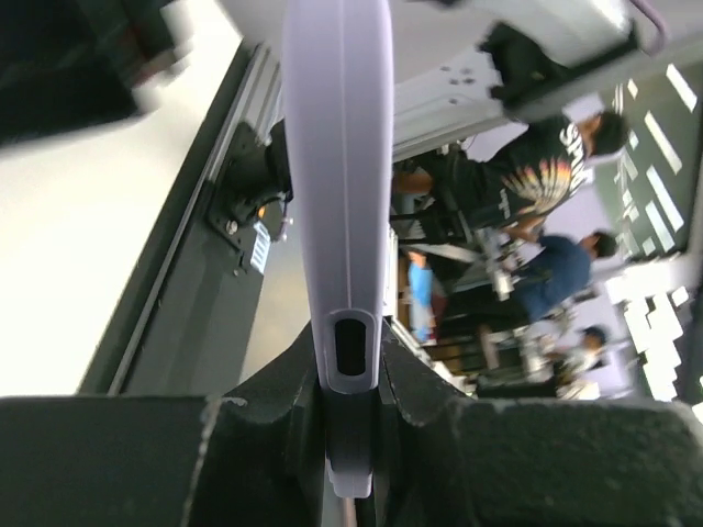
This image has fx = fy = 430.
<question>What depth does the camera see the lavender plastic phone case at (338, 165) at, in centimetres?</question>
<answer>5.8</answer>
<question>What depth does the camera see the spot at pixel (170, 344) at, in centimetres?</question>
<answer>42.0</answer>
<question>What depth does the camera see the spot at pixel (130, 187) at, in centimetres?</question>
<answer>42.0</answer>
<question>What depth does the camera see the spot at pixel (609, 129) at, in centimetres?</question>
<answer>208.5</answer>
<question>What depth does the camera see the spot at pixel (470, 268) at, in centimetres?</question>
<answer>381.1</answer>
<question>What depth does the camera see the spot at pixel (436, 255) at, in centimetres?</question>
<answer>374.7</answer>
